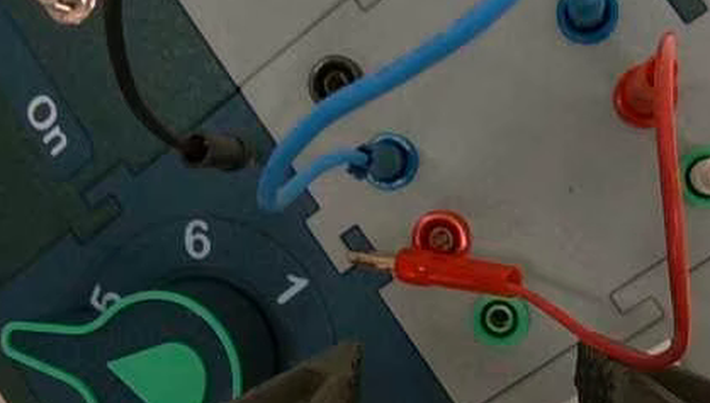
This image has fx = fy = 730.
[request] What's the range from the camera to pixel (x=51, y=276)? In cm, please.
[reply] 20.5 cm.
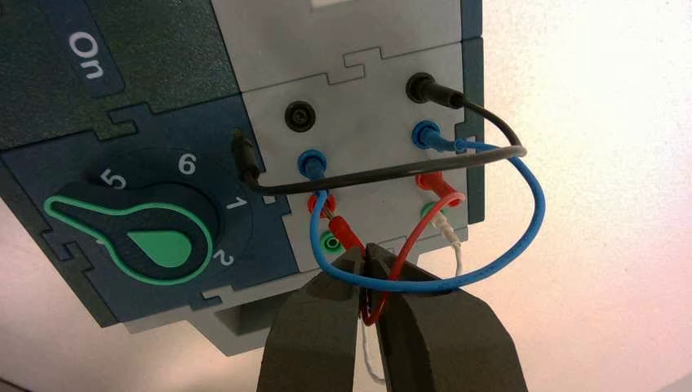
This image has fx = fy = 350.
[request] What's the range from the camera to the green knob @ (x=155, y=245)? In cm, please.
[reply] 14.5 cm.
